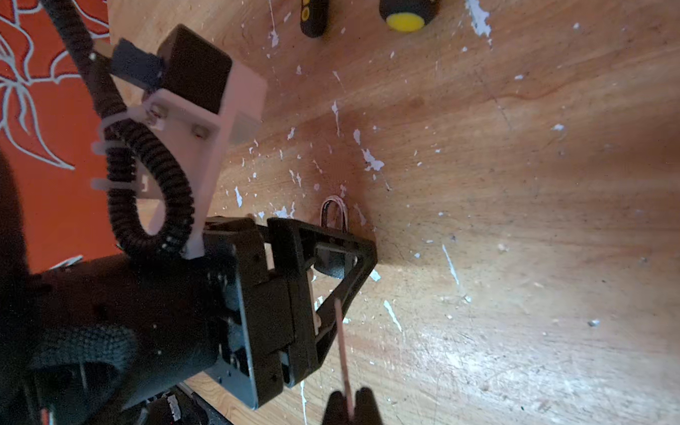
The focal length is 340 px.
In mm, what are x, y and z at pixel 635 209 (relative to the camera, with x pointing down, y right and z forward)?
(-1, 108, 120)

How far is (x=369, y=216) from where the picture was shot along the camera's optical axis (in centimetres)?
21.4

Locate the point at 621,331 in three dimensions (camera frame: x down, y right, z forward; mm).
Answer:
(42, 107, 124)

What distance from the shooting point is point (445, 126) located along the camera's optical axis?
173mm

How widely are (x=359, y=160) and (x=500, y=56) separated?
0.317 feet

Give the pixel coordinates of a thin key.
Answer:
(344, 370)

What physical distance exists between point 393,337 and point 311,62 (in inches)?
7.38

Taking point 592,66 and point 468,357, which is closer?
point 592,66

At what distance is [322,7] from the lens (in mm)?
225

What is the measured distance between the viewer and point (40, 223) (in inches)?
25.66

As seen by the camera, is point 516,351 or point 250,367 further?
point 516,351

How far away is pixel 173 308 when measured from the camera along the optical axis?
0.429 ft

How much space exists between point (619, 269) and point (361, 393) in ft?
0.356

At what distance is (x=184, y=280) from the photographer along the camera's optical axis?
0.137m

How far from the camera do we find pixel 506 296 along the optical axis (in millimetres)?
155

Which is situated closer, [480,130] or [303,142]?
[480,130]

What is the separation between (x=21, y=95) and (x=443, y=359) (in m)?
0.831

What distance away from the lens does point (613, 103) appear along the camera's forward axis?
123mm
